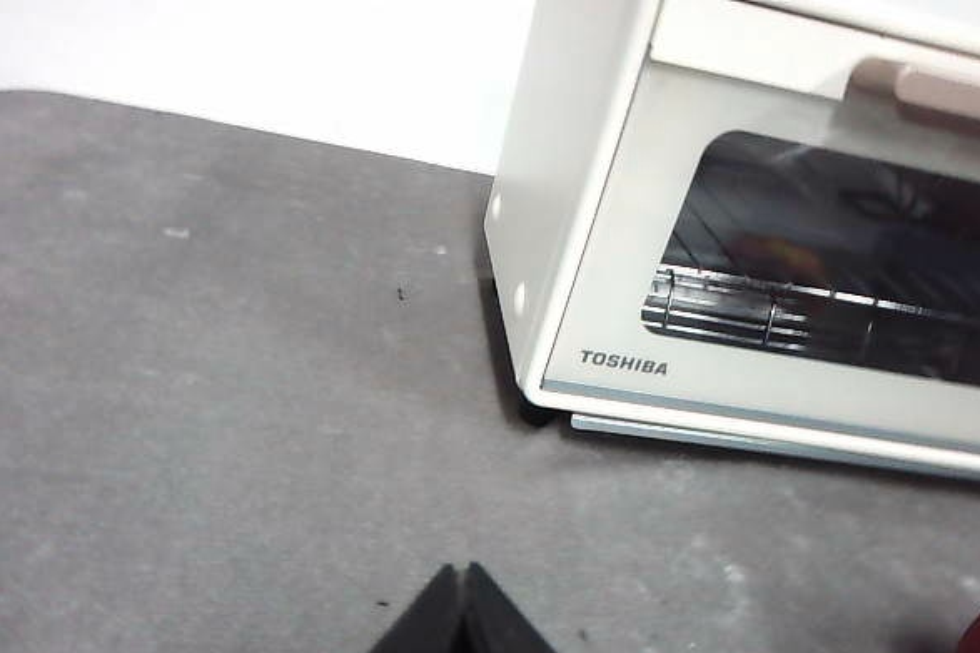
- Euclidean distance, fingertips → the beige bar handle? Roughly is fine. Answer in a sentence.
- The straight-line distance between the gripper tips and the beige bar handle is 25 cm.
